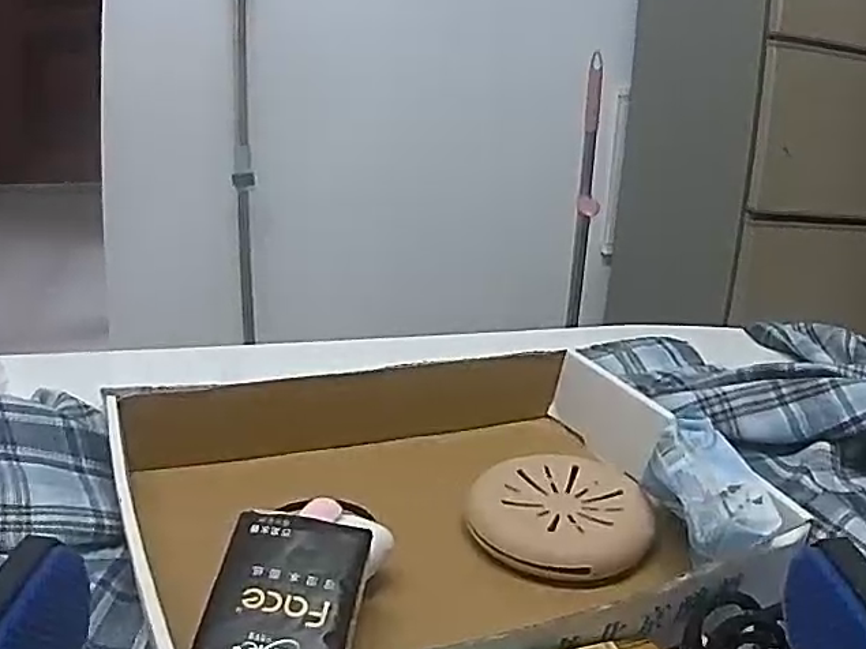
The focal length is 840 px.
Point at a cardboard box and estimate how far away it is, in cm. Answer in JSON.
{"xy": [450, 607], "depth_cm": 30.3}
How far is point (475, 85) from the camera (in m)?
1.47
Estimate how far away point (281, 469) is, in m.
0.38
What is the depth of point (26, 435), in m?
0.34
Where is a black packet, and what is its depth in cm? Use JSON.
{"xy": [291, 576], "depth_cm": 26.0}
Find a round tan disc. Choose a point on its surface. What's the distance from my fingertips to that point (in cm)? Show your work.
Where the fingertips would meet: at (437, 519), depth ≈ 13.1 cm
Round tan disc: at (572, 521), depth ≈ 34.0 cm
Ahead = object depth - fingertip depth = 34.0 - 13.1 = 20.9 cm
Right of the fingertips ≈ 5.6 cm
Down from the fingertips ≈ 5.8 cm
Straight-line distance = √(ahead² + right² + down²) = √(20.9² + 5.6² + 5.8²) = 22.4 cm
